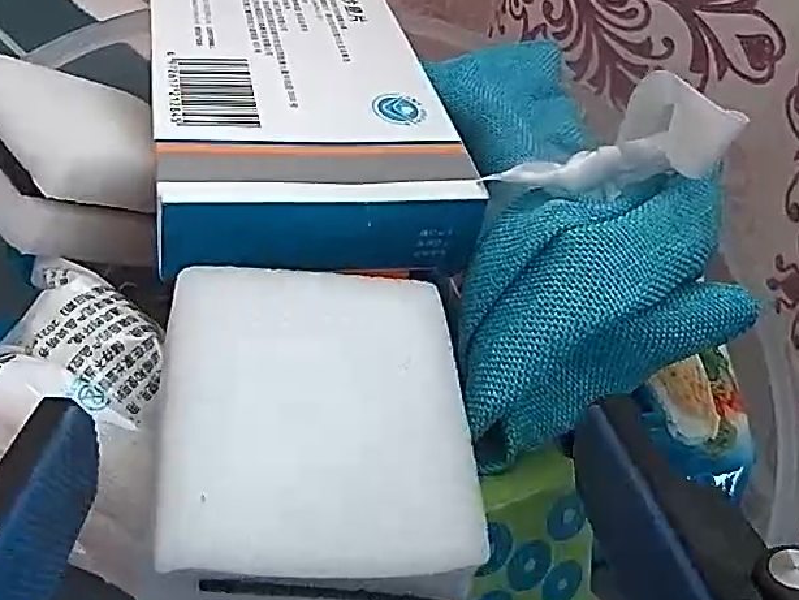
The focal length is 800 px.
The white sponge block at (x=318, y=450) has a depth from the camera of 11 centimetres.
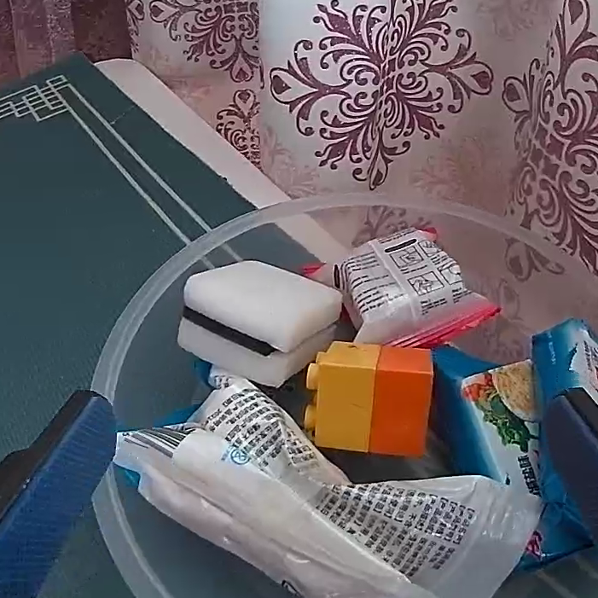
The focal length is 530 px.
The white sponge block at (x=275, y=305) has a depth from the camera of 18 centimetres.
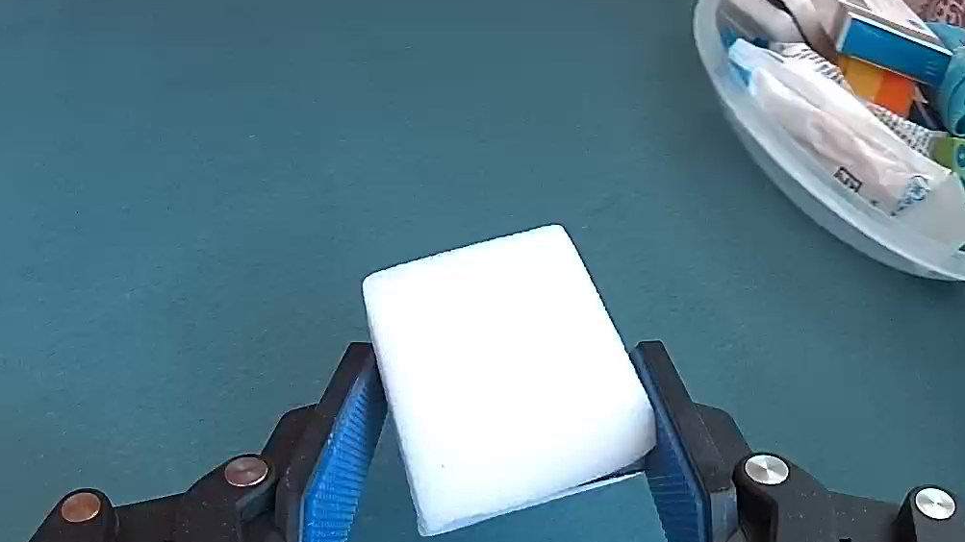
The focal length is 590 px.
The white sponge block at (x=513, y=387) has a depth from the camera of 10 centimetres.
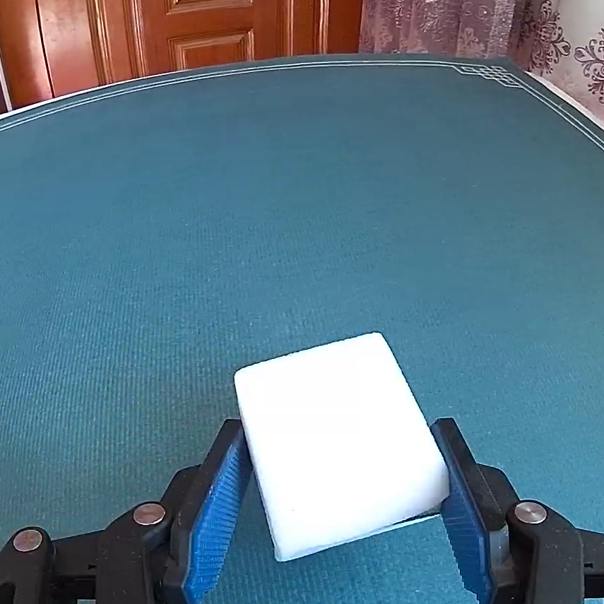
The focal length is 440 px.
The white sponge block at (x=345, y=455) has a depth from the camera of 10 centimetres.
